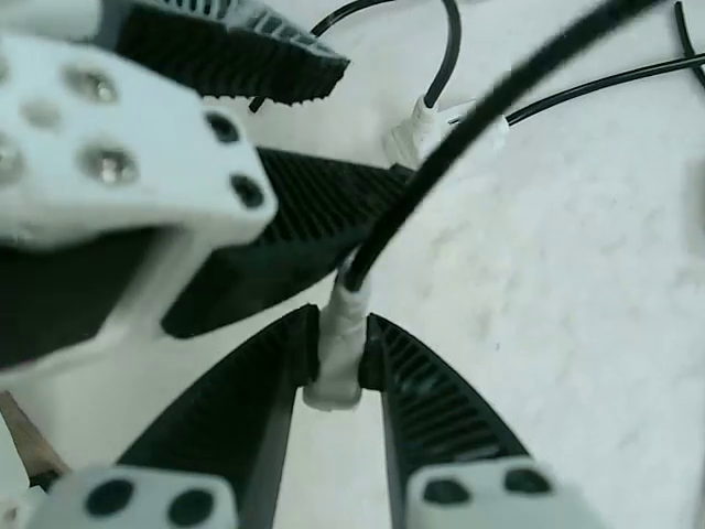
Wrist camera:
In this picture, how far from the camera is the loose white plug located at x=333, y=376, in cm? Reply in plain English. Close to 12.4 centimetres.
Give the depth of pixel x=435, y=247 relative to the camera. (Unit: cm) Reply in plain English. Close to 23.7 centimetres.
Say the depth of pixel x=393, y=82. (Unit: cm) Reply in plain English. 26.0 centimetres.
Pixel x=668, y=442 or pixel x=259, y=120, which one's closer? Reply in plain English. I'd say pixel x=668, y=442.
